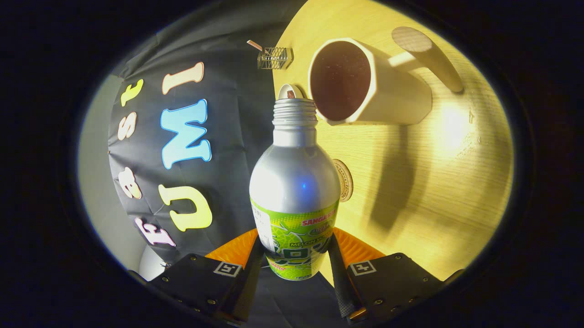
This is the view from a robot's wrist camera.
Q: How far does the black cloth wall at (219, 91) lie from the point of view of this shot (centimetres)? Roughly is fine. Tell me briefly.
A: 58 cm or so.
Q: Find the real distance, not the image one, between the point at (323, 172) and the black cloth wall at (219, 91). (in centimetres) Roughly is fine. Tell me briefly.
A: Looks like 79 cm.
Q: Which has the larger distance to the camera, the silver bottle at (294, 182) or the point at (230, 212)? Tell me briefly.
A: The point at (230, 212), it's more distant.
